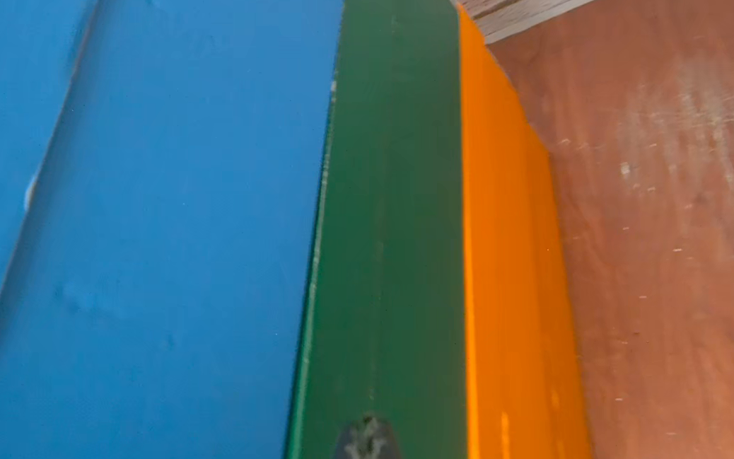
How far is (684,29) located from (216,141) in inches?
19.73

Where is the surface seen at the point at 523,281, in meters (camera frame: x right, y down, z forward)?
(0.107, 0.031, 0.329)

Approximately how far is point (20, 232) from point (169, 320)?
0.038 meters

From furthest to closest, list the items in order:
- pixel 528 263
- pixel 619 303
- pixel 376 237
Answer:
pixel 619 303, pixel 528 263, pixel 376 237

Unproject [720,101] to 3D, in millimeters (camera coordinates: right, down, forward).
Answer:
(319, -109, 415)

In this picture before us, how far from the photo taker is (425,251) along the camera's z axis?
0.225 meters

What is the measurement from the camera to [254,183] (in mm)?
148

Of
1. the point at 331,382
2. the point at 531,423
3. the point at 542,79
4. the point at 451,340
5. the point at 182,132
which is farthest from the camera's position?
the point at 542,79

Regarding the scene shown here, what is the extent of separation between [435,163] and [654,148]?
30.5 cm

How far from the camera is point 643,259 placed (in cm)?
42.0

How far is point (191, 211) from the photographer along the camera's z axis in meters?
0.130

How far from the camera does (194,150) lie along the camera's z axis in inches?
5.24

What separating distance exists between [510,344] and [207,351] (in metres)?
0.210

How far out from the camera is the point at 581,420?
1.320 feet

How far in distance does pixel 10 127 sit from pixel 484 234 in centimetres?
23.3

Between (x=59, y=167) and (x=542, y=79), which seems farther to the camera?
(x=542, y=79)

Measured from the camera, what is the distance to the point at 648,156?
1.440 feet

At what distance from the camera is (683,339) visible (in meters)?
0.388

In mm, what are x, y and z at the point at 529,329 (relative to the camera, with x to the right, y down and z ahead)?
(108, 60, 323)

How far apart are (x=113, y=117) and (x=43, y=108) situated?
1.5 centimetres

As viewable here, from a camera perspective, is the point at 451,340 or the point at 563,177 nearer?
the point at 451,340

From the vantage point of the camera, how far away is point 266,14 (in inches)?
6.36

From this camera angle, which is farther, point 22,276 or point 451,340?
point 451,340
